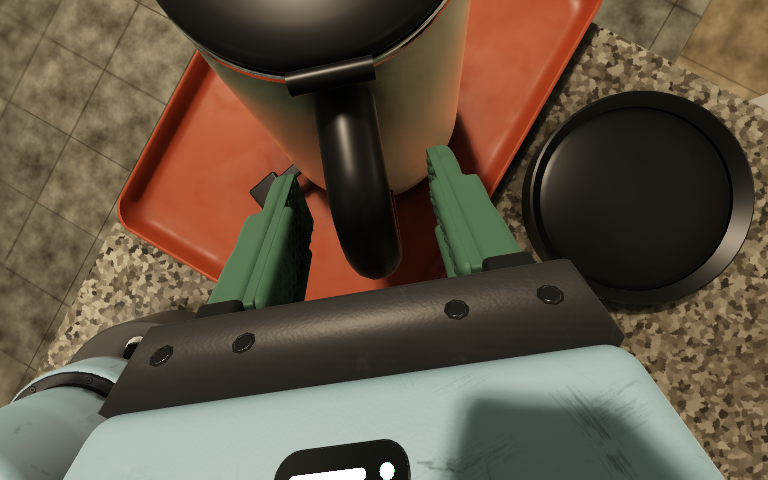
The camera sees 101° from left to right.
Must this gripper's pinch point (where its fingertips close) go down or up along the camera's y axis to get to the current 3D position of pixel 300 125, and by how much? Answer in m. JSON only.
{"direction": "up", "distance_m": 0.026}

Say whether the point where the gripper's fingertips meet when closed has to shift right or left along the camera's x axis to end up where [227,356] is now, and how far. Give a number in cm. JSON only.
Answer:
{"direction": "left", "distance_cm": 2.2}

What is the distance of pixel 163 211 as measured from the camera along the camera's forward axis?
31.5cm

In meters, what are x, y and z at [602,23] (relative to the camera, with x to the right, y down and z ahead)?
(0.789, -0.782, 1.154)

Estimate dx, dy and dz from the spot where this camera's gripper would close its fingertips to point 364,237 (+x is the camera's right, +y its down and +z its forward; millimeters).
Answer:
(1, 24, -35)

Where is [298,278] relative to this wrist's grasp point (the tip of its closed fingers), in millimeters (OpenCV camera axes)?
(-25, 40, -27)

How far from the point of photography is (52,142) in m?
1.290

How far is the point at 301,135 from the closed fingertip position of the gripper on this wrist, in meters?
0.041

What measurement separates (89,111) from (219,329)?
1750 mm

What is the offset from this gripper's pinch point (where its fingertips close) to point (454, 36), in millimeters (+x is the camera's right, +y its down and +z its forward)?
(37, -58, -21)

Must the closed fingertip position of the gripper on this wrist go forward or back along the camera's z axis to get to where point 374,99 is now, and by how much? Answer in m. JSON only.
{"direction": "back", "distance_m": 0.024}

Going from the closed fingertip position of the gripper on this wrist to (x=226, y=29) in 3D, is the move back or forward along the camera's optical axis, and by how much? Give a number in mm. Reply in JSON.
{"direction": "back", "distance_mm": 51}

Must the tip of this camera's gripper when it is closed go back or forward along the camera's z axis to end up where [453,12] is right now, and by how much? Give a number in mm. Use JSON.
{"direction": "back", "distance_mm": 35}

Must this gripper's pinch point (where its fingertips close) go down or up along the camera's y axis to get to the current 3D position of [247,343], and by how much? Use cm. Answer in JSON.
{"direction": "down", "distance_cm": 4.6}

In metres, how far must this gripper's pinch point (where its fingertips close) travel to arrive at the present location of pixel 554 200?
0.204

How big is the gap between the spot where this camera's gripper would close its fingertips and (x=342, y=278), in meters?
0.168

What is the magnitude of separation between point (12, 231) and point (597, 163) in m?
1.986

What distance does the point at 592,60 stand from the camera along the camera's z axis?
0.960 ft

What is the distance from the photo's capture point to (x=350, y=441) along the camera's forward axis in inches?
1.84

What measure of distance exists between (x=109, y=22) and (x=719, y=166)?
1885 mm
